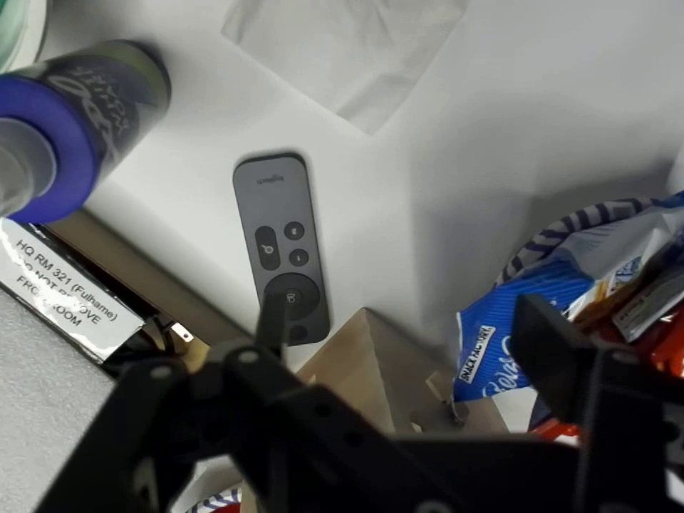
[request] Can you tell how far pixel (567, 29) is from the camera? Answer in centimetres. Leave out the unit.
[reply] 30.0
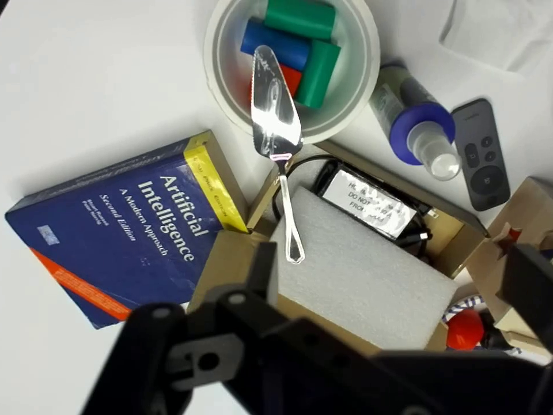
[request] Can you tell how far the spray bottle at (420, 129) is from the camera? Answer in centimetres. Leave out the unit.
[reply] 30.6
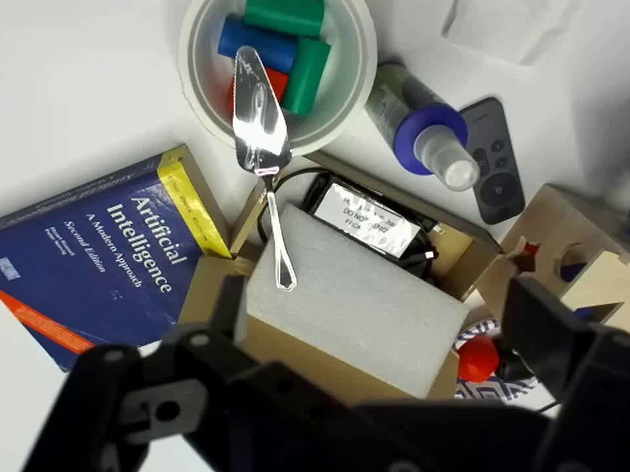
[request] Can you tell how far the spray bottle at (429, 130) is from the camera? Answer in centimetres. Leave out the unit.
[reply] 32.5
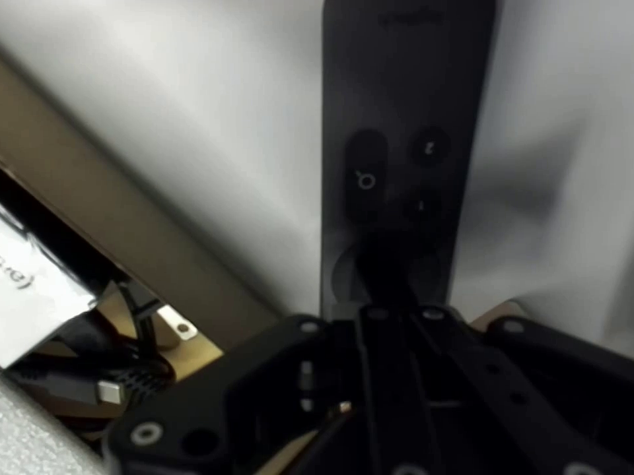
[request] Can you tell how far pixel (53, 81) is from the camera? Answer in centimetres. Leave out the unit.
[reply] 13.7
